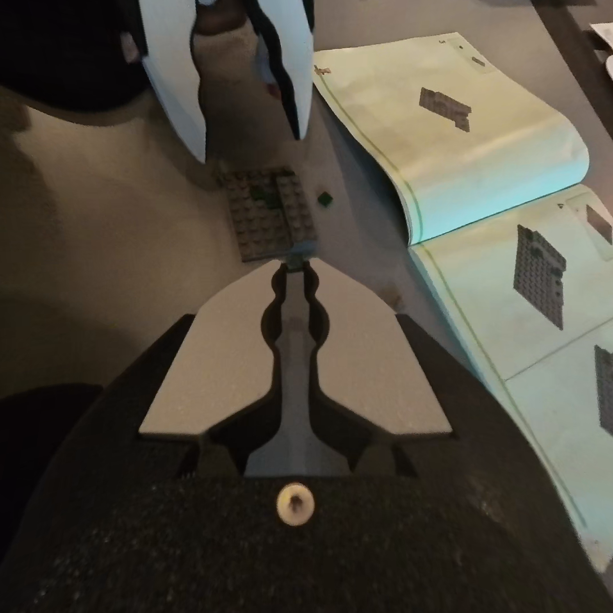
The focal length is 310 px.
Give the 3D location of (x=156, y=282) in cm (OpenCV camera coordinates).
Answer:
(-8.7, -1.5, 17.9)

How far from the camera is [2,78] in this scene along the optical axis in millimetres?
187

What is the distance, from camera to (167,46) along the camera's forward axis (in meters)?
0.145

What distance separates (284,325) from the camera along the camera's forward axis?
18.7 centimetres

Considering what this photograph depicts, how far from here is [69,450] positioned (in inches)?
2.41

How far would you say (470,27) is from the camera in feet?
0.994

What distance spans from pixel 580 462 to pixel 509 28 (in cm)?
40.3

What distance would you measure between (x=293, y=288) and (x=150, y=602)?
0.160m

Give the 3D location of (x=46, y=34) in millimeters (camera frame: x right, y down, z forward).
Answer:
(-172, -181, 189)

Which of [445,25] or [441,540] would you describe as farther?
[445,25]

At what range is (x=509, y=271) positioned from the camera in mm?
223

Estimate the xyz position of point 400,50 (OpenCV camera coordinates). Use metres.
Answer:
(0.086, -0.235, 0.271)

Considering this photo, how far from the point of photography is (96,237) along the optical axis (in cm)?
17.8

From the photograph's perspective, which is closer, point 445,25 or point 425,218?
point 425,218

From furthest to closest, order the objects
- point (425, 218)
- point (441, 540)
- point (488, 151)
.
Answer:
1. point (488, 151)
2. point (425, 218)
3. point (441, 540)

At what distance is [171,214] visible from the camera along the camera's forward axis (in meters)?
0.191

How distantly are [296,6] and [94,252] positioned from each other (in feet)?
0.589

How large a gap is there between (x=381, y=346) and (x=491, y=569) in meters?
0.047

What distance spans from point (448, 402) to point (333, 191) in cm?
17.9

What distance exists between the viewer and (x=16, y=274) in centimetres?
16.5

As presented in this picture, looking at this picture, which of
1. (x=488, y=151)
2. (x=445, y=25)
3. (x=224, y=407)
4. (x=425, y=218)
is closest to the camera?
(x=224, y=407)

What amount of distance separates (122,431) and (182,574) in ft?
0.100
